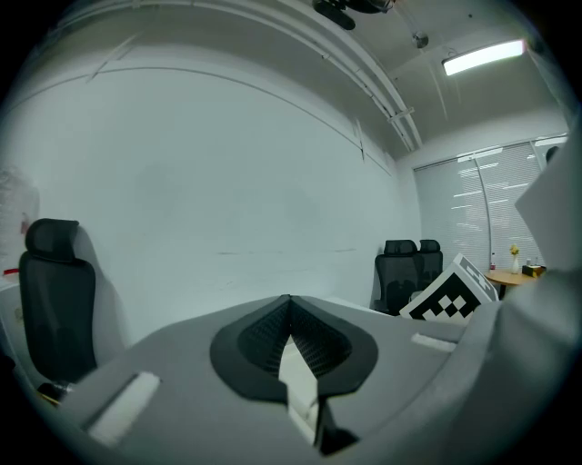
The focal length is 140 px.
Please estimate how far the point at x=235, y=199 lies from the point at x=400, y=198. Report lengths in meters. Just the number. 2.585
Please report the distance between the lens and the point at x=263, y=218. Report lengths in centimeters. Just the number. 67.6
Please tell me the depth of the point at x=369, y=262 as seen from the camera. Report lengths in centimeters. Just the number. 119.8
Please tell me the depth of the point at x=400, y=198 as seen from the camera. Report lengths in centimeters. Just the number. 198.3
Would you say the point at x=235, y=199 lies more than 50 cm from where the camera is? Yep
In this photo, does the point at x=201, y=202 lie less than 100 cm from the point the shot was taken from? Yep
